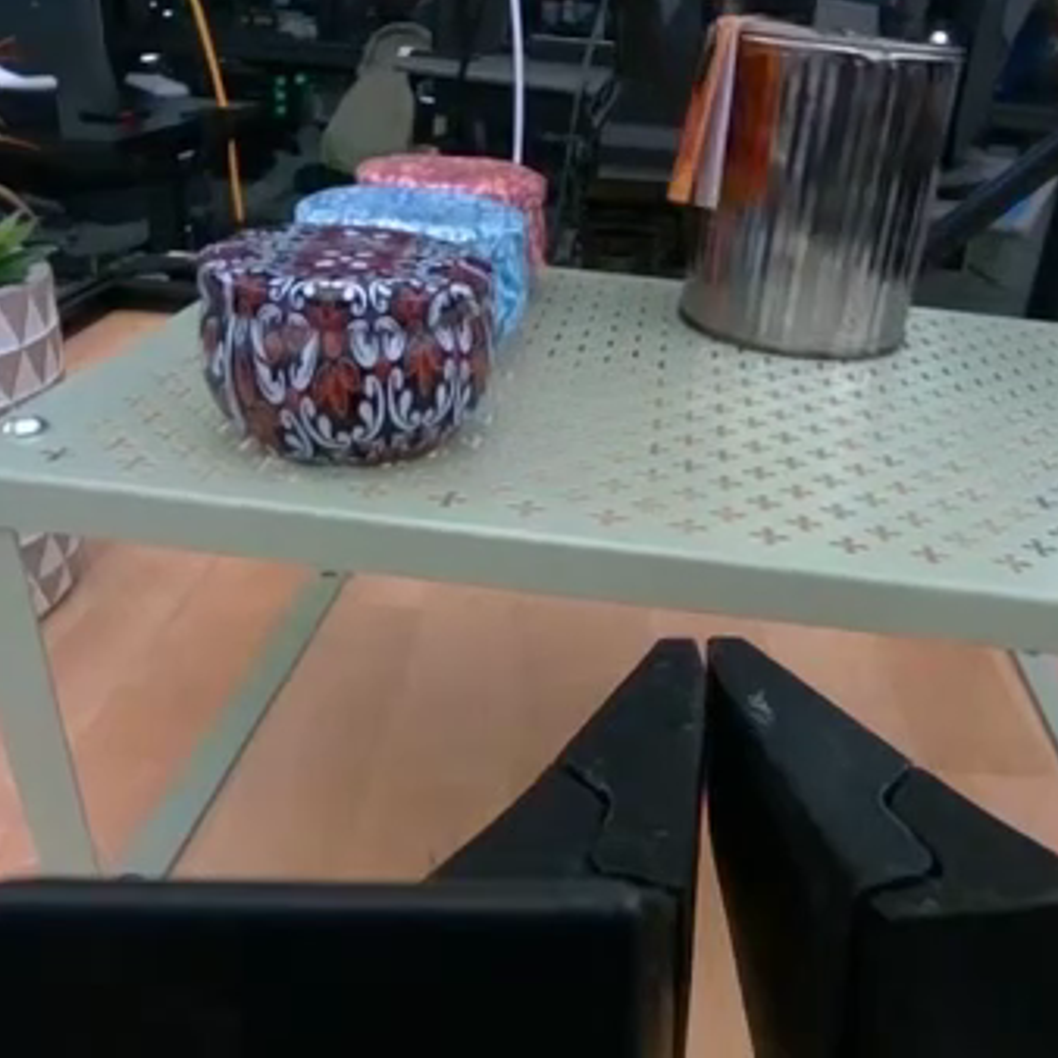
Prompt: Checking: how far is the silver holder from my camera right now?
1. 28.5 centimetres
2. 18.9 centimetres
3. 12.6 centimetres
Response: 1

Prompt: Any idea how wide the silver holder is?
1. 10.0 centimetres
2. 6.2 centimetres
Response: 2

